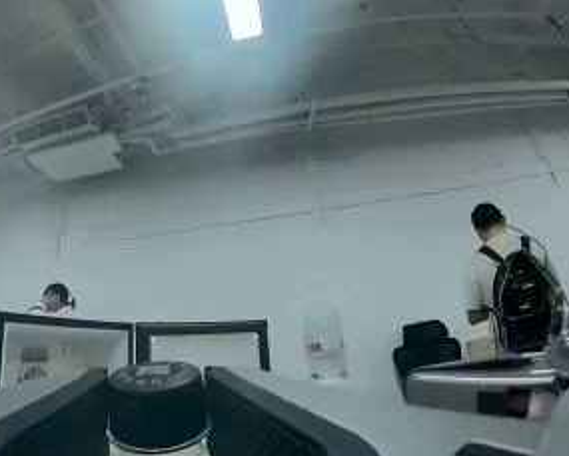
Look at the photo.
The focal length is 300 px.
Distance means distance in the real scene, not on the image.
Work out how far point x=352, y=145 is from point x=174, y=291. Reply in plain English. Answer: That's roughly 2.16 metres.
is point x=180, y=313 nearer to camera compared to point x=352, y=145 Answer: Yes
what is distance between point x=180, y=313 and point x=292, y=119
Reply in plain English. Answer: 1.91 metres
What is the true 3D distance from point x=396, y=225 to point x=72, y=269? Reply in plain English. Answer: Just about 3.10 metres.
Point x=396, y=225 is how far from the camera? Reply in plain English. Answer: Close to 2.74 metres.
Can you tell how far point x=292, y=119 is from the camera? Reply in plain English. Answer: Depth: 2.54 metres.
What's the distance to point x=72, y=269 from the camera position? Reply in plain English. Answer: It's roughly 2.51 metres from the lens.
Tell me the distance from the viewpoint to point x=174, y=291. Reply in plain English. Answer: 2.51 metres from the camera.
